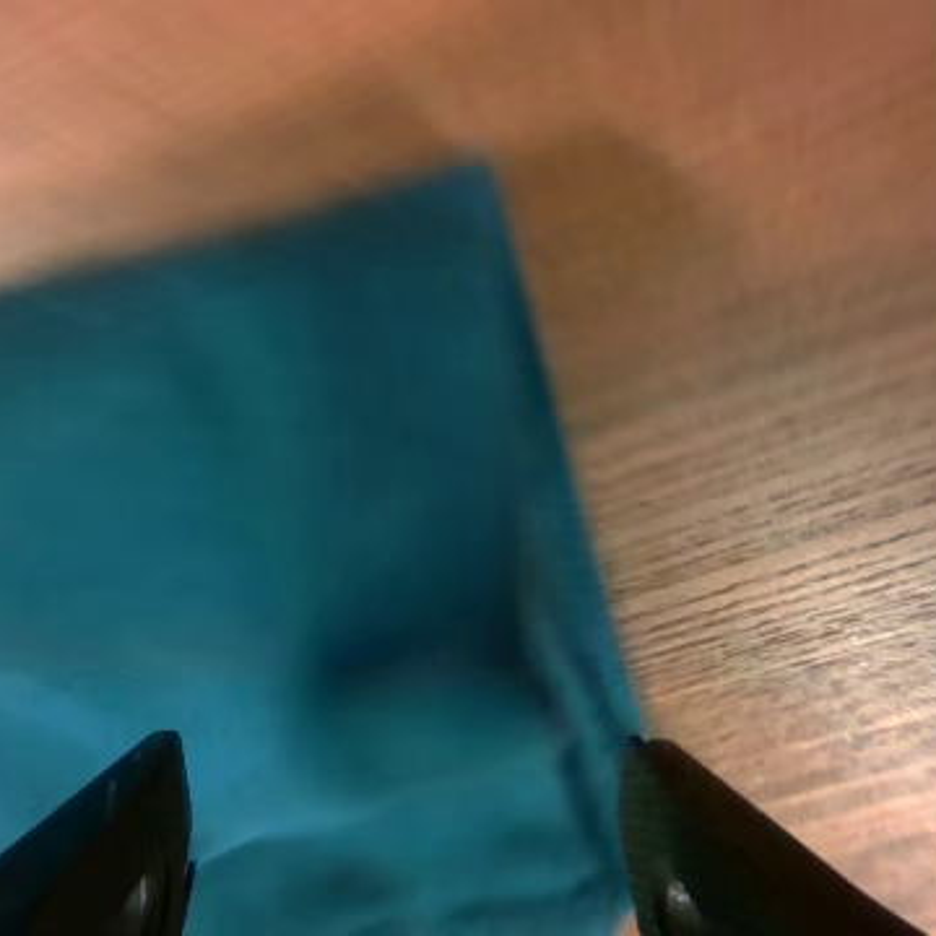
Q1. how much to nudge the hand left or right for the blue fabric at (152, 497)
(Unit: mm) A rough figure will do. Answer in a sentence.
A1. With respect to the gripper tips, the lateral displacement of the blue fabric at (152, 497) is 46 millimetres to the left.

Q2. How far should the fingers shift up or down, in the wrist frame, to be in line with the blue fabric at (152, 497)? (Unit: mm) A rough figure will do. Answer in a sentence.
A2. In the gripper's frame, the blue fabric at (152, 497) sits relative to its pointing line, up or down, at 7 millimetres up.

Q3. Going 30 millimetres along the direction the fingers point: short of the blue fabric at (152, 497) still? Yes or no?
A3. yes

